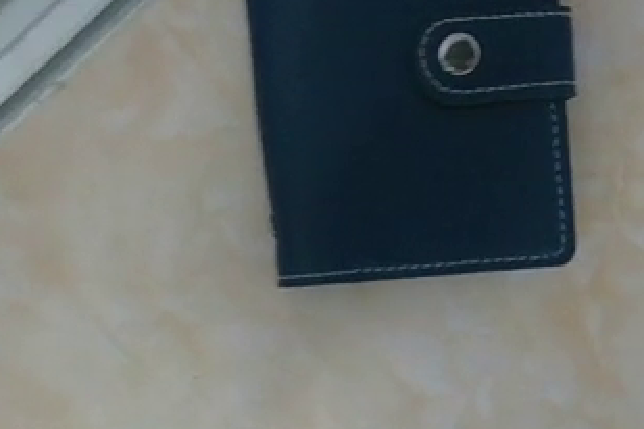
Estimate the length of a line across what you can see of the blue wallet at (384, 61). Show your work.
Real size ≈ 7.7 cm
Opposite edges: (255, 76), (570, 42)
Apparent size = sqrt((570 - 255)^2 + (76 - 42)^2) = 317 px
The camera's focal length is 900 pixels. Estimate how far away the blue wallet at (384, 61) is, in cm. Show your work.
Distance from the camera = focal length * real size / apparent size = 900 * 7.7 / 317 = 21.9 cm
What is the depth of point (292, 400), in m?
0.247
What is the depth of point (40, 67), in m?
0.239
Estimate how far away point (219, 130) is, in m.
0.239
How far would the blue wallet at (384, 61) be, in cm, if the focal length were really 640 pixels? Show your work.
Distance from the camera = focal length * real size / apparent size = 640 * 7.7 / 317 = 15.5 cm
